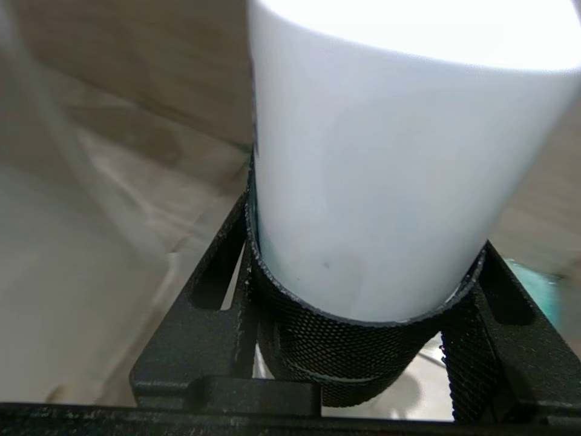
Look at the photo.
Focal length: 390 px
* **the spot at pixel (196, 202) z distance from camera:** 44 cm.
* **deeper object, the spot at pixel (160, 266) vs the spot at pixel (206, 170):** The spot at pixel (206, 170).
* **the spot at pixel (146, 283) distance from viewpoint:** 34 cm.
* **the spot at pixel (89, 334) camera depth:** 30 cm.
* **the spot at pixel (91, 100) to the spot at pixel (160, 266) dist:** 29 cm.
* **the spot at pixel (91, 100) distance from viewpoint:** 52 cm.
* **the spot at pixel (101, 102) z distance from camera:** 52 cm.
